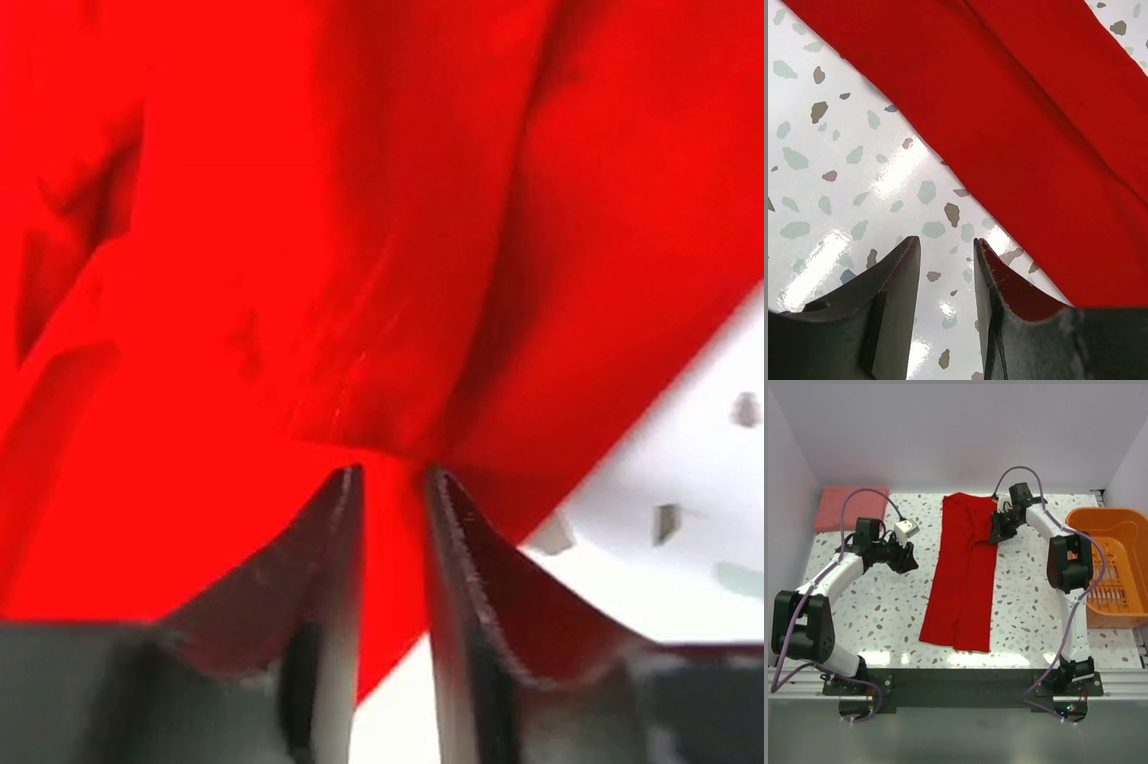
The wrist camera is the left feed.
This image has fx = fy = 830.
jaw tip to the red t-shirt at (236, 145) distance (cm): 7
